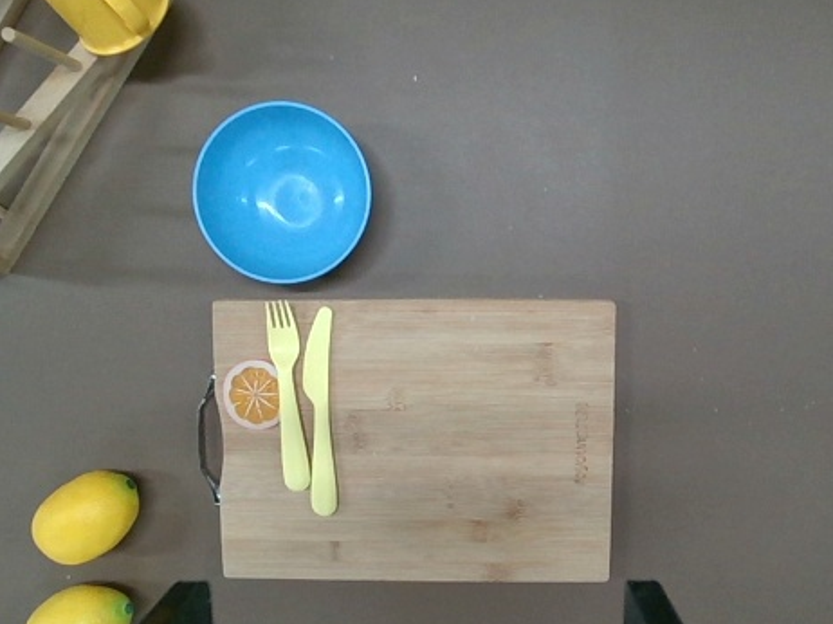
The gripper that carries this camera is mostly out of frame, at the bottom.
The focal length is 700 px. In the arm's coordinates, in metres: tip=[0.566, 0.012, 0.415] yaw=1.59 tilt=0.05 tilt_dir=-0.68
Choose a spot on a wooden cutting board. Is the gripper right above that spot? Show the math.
Wooden cutting board: at (471, 410)
Spot straight below the gripper: (468, 343)
Offset right in the picture ≈ 0.001 m
Offset up in the picture ≈ -0.055 m
Picture right, in the arm's axes = (cos(yaw), sin(yaw)) = (cos(1.59), sin(1.59)) = (-0.019, 1.000)
Picture up, in the arm's axes = (-sin(yaw), cos(yaw)) = (-1.000, -0.019)
Move = offset right × picture right + offset up × picture up = 0.001 × (-0.019, 1.000) + (-0.055) × (-1.000, -0.019) = (0.055, 0.002) m
Goal = tip + move = (0.566, 0.012) + (0.055, 0.002) = (0.621, 0.014) m
Length of the move = √(0.055² + 0.002²) = 0.055 m
Lined up (within 0.02 m)? 0.055 ≥ 0.02, so no
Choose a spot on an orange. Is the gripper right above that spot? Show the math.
Orange: at (251, 383)
Spot straight below the gripper: (468, 343)
Offset right in the picture ≈ -0.179 m
Offset up in the picture ≈ -0.029 m
Picture right, in the arm's axes = (cos(yaw), sin(yaw)) = (cos(1.59), sin(1.59)) = (-0.019, 1.000)
Picture up, in the arm's axes = (-sin(yaw), cos(yaw)) = (-1.000, -0.019)
Move = offset right × picture right + offset up × picture up = -0.179 × (-0.019, 1.000) + (-0.029) × (-1.000, -0.019) = (0.032, -0.178) m
Goal = tip + move = (0.566, 0.012) + (0.032, -0.178) = (0.598, -0.166) m
Length of the move = √(0.032² + (-0.178)²) = 0.181 m
Lined up (within 0.02 m)? 0.181 ≥ 0.02, so no
